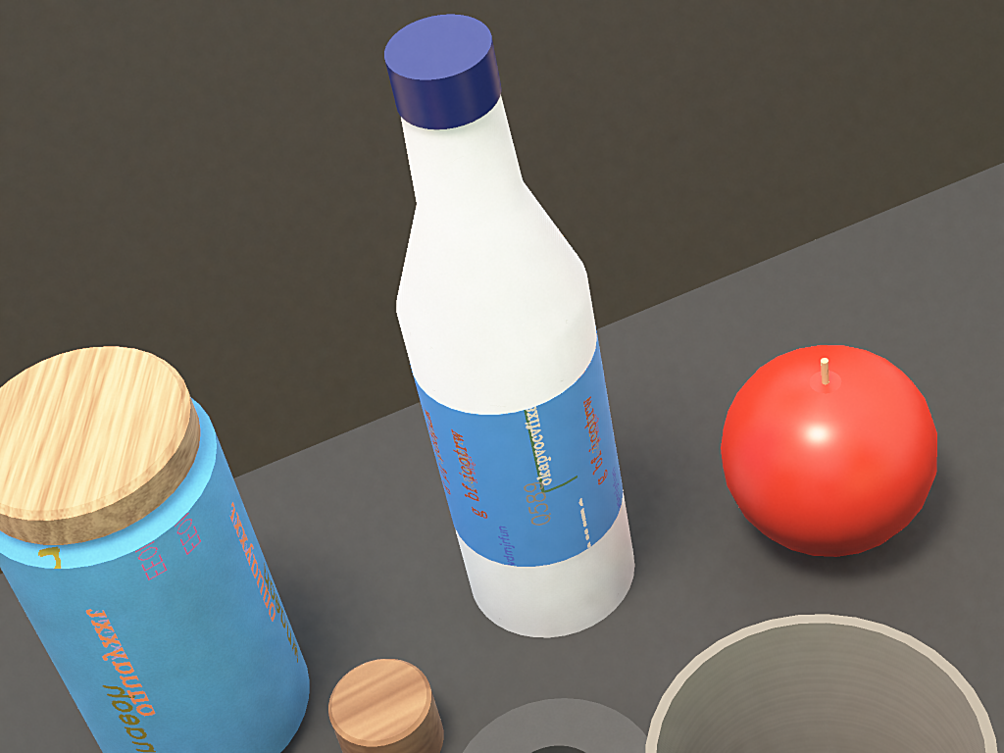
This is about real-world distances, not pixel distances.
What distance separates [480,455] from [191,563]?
0.318 feet

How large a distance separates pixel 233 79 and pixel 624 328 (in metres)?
0.381

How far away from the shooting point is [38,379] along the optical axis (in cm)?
56.2

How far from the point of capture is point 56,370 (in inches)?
22.20

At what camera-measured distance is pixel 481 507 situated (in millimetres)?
606

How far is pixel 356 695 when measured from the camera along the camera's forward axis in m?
0.614

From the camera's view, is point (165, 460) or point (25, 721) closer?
point (165, 460)

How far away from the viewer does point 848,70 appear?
121.9 centimetres

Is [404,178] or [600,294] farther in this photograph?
[600,294]

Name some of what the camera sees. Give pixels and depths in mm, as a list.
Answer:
- bottle (504,350): 552 mm
- jar (142,560): 538 mm

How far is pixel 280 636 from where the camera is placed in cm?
61.2

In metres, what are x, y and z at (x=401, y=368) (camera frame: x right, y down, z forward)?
(-0.067, -0.006, 1.231)

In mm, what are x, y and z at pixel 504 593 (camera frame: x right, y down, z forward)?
(1, 75, 638)

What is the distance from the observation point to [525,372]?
55.8cm

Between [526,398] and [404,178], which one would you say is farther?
[404,178]

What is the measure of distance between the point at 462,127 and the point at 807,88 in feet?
2.442

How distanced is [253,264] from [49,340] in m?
0.129

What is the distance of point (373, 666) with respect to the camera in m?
0.621
